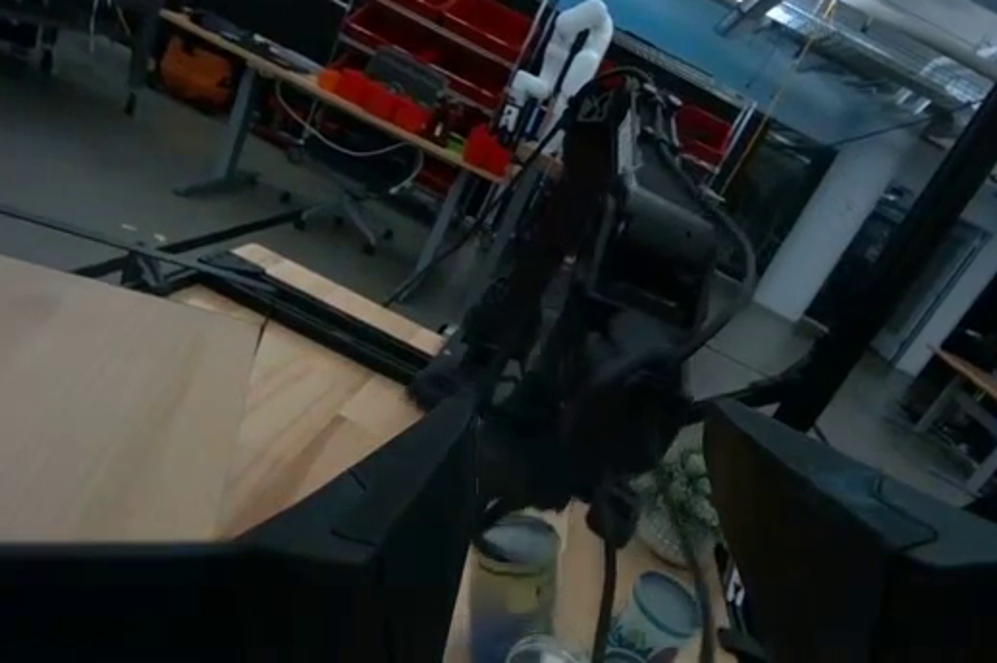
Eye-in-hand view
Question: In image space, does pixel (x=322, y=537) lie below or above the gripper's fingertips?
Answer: below

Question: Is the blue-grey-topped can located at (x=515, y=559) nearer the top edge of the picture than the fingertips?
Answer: nope

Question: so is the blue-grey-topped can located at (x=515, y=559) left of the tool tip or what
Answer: yep

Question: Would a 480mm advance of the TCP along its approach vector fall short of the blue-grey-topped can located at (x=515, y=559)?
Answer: nope

